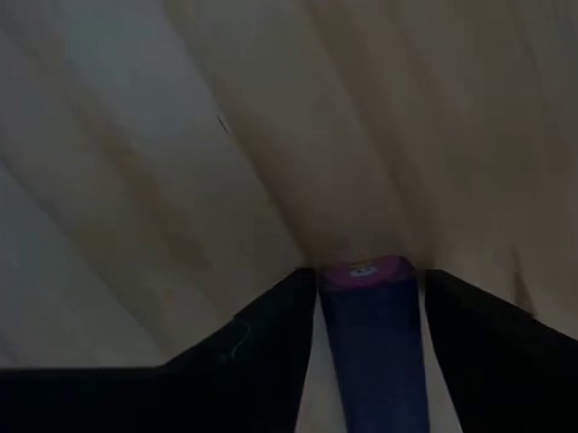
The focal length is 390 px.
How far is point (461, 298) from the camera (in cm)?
8.3
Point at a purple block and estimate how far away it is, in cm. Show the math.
Location: (364, 315)
Edge pixels: (332, 350), (421, 343)
Size in pixels = sqrt((421 - 332)^2 + (350 - 343)^2) = 89 px
True size: about 2.4 cm
Depth = focal length * true size / size in pixels = 390 * 2.4 / 89 = 10.5 cm
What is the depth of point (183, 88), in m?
0.087
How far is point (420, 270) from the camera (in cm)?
10.8
